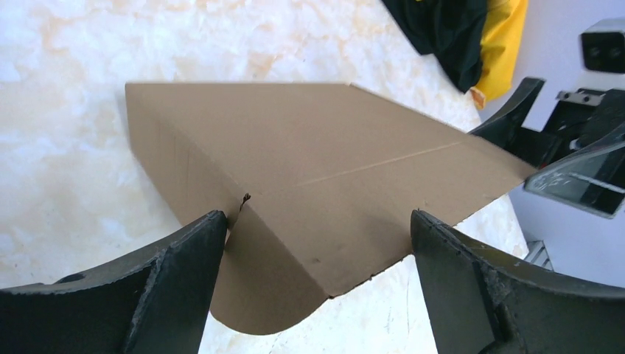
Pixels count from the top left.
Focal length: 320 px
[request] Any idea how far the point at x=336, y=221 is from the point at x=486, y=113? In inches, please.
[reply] 29.6 inches
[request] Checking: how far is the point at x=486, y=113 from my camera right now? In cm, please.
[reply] 76.1 centimetres
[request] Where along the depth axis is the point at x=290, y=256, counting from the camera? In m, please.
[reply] 0.123 metres
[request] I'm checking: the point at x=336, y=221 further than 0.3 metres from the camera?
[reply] no
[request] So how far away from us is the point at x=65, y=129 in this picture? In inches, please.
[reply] 10.0 inches
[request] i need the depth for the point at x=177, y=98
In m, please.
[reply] 0.237 metres
